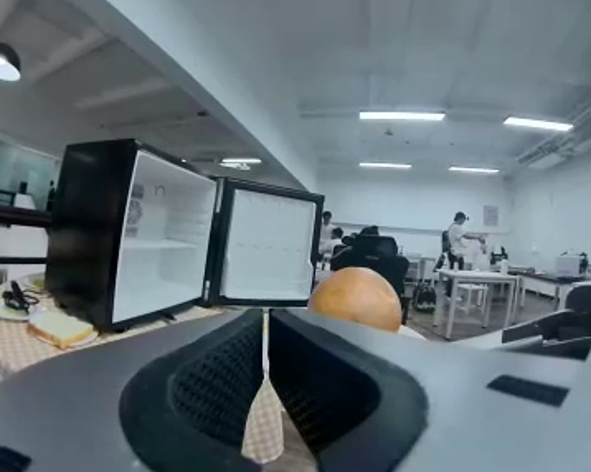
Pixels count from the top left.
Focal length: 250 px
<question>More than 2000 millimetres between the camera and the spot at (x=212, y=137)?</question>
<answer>Yep.</answer>
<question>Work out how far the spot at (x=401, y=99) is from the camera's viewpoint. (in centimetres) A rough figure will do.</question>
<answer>389 centimetres.</answer>
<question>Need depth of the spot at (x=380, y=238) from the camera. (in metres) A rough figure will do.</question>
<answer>1.92 metres.</answer>
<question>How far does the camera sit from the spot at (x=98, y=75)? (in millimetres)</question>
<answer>2779 millimetres.</answer>
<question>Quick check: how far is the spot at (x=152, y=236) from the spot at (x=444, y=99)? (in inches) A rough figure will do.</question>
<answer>194 inches.</answer>
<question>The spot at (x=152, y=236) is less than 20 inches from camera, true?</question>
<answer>Nope.</answer>
